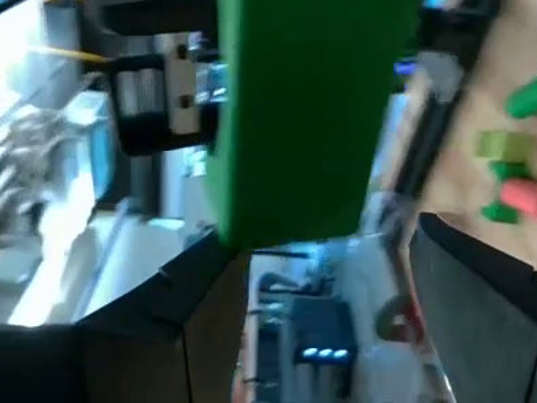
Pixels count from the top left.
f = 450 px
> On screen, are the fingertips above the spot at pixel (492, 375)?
Yes.
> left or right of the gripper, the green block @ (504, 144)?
Looks like right.
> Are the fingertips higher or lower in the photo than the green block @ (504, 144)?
In the photo, the fingertips appear lower than the green block @ (504, 144).
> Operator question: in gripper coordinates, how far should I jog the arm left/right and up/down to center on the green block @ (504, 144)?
Shift 0.209 metres right and 0.083 metres down.
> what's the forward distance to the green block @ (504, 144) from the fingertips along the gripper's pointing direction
0.333 metres in the pointing direction.
